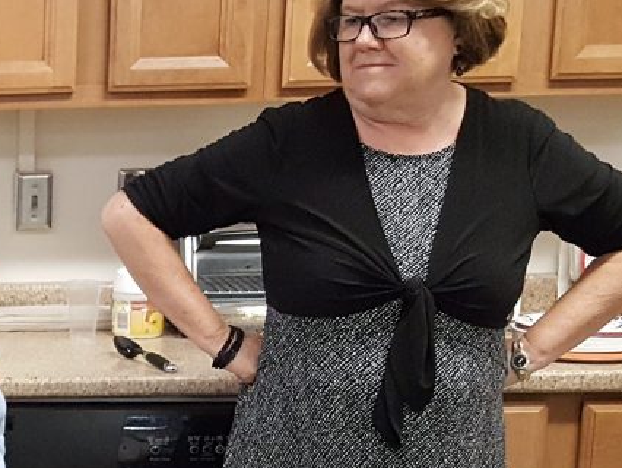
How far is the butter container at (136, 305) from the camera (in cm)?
279.9
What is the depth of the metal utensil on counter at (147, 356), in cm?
263.5
